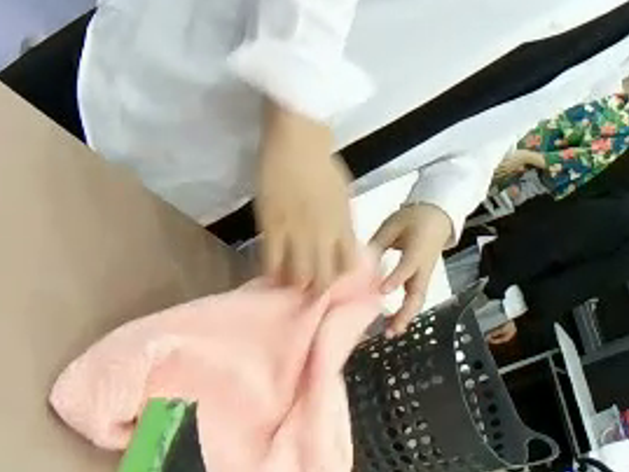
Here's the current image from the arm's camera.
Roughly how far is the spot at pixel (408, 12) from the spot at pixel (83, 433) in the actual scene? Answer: 47.0 cm
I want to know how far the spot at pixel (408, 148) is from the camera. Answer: 88.6 cm
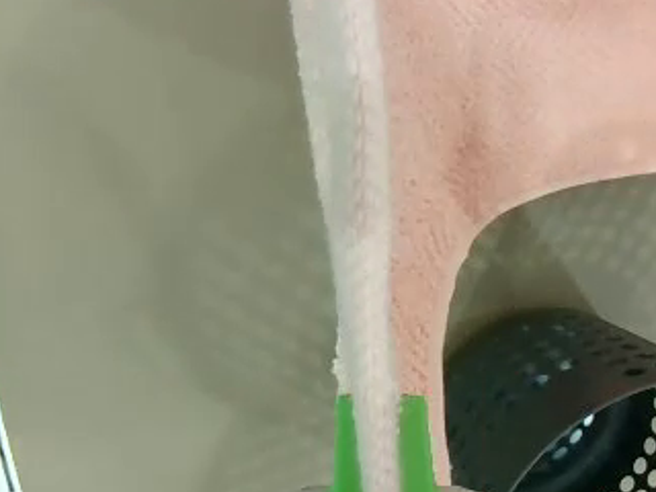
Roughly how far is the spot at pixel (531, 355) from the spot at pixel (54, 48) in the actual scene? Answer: 38.1 cm
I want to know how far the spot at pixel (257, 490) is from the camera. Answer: 57.4 cm
